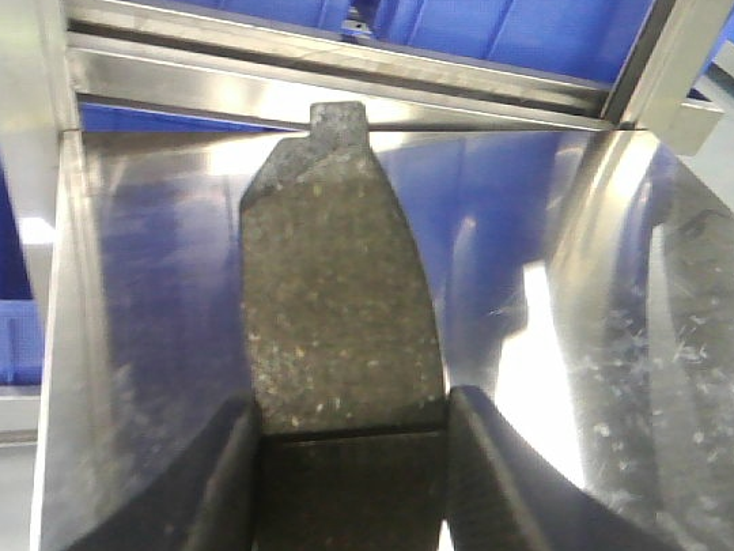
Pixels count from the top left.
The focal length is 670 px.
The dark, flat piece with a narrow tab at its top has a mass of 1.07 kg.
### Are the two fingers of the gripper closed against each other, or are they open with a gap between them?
Open, with a gap

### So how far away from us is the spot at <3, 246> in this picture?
85.4 centimetres

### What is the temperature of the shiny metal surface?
The temperature of the shiny metal surface cannot be determined from the photo.

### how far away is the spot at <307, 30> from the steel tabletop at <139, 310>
33.4 centimetres

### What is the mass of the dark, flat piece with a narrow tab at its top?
1.07 kg

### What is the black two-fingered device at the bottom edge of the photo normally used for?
Grasping and holding objects

